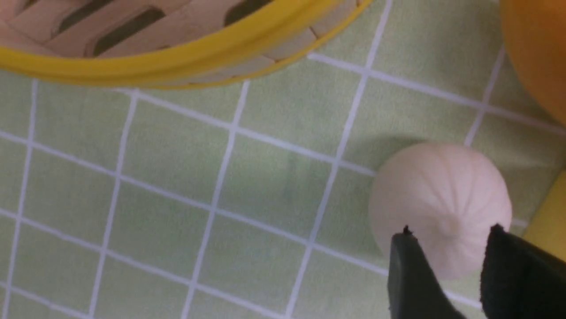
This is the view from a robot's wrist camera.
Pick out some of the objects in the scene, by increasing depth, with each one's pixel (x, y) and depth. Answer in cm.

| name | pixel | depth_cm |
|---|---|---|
| yellow object | [277, 23] | 10.3 |
| yellow object | [534, 31] | 12.3 |
| pale pink round object | [451, 197] | 13.8 |

